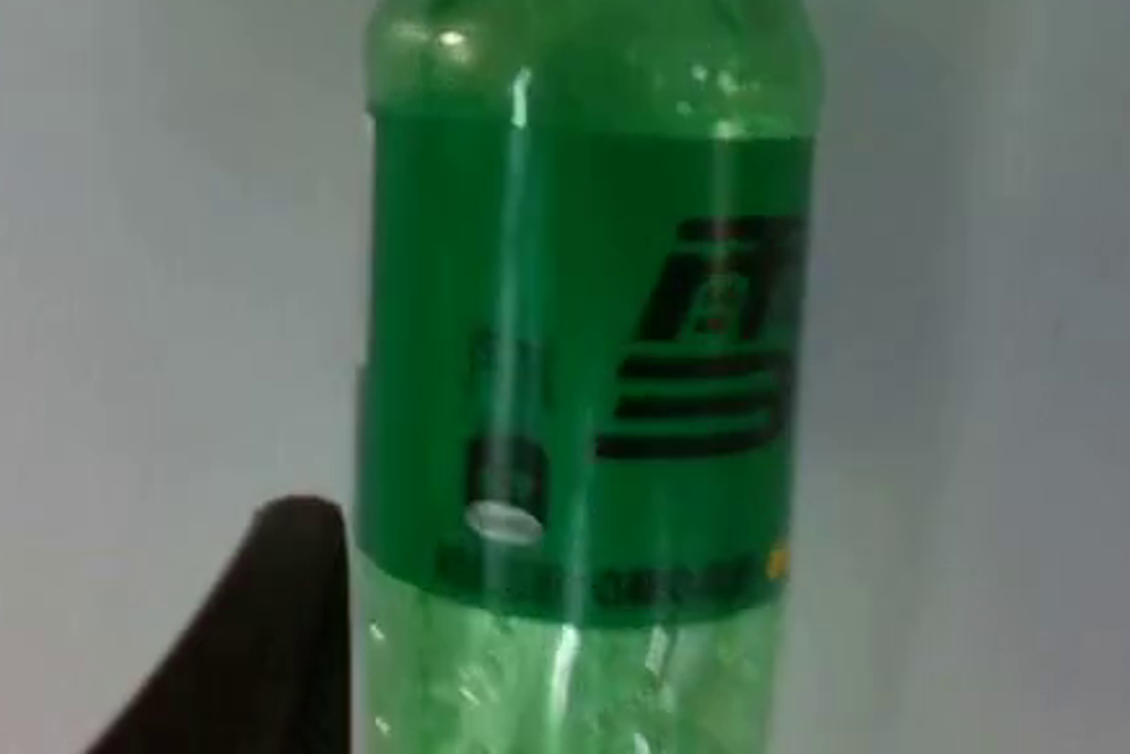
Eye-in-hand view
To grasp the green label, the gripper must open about 55 mm.
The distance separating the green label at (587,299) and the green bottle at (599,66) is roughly 29 mm.
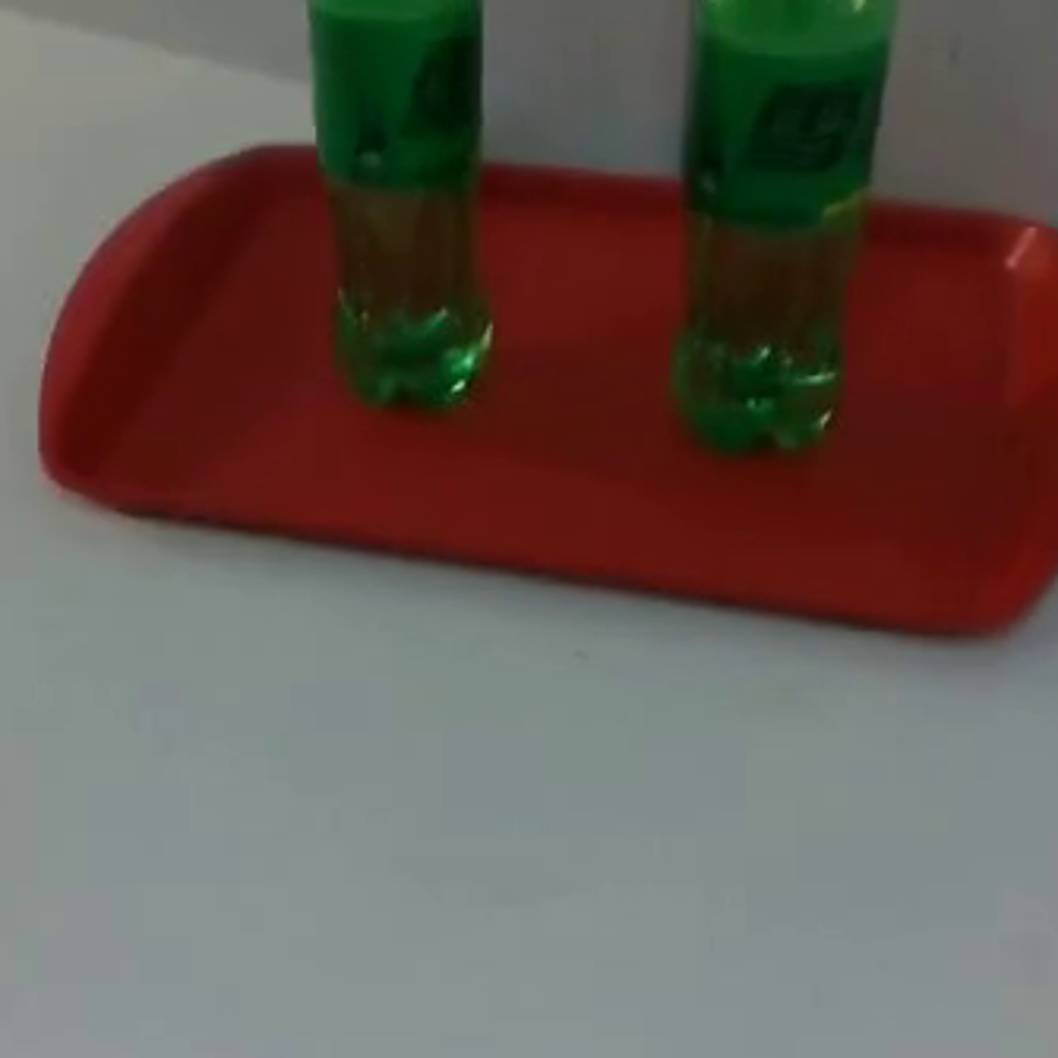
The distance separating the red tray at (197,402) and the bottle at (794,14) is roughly 262 mm.
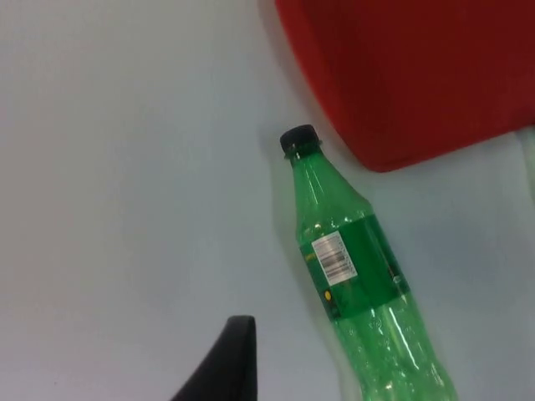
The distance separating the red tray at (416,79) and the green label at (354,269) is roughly 213 mm.
